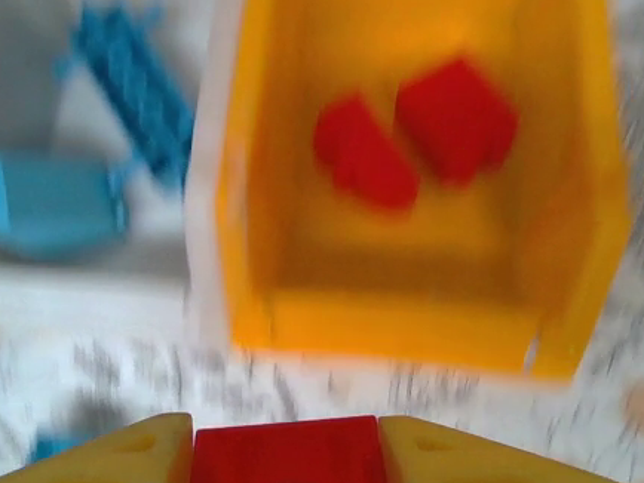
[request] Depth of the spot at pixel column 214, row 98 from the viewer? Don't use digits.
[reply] nineteen centimetres
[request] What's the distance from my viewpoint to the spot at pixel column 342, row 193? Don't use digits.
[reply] twenty-five centimetres
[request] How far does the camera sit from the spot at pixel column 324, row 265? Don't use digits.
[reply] twenty-five centimetres
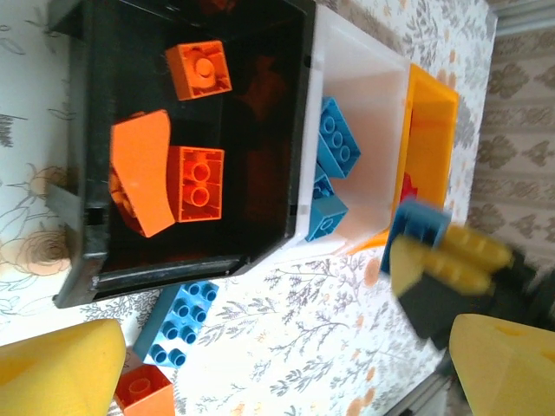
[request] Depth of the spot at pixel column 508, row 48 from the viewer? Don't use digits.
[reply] sixty-six centimetres
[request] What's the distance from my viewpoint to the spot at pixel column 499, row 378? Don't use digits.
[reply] seven centimetres
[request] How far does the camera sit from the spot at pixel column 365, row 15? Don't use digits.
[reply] thirty-six centimetres
